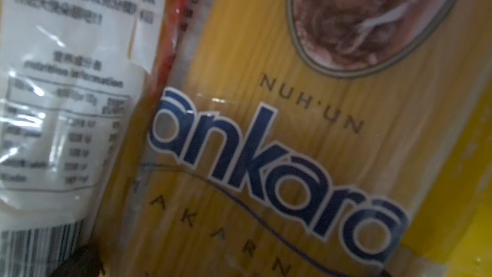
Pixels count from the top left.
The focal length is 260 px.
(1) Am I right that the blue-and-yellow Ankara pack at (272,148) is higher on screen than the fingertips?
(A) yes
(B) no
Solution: (A)
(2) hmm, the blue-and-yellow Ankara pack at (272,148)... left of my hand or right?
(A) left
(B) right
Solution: (B)
